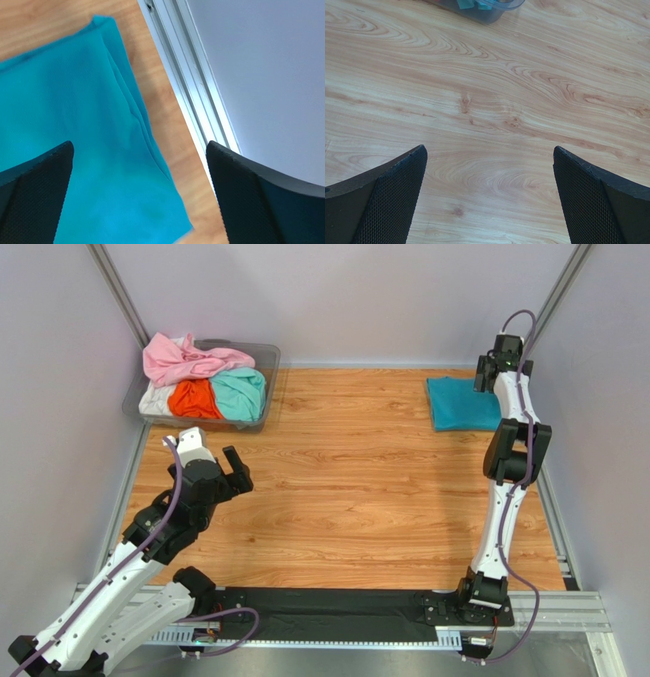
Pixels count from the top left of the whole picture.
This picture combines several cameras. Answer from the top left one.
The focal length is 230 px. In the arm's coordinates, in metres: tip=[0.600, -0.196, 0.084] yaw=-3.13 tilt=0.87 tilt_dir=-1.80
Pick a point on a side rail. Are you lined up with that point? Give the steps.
Side rail: pixel (183, 81)
Going straight down, the gripper lands at: (126, 134)
Offset right in the image ≈ 0.055 m
Offset up in the image ≈ 0.047 m
Image right, in the arm's axes = (cos(yaw), sin(yaw)) = (cos(-3.13), sin(-3.13)) = (-1.000, -0.012)
Image up, in the arm's axes = (-sin(yaw), cos(yaw)) = (0.012, -1.000)
Move = offset right * image right + offset up * image up = 0.055 * (-1.000, -0.012) + 0.047 * (0.012, -1.000) = (-0.054, -0.048) m
New position = tip + move = (0.600, -0.196) + (-0.054, -0.048) = (0.546, -0.244) m
Distance to move = sqrt((-0.054)^2 + (-0.048)^2) = 0.072 m
Lined up (within 0.02 m)? 0.072 >= 0.02, so no
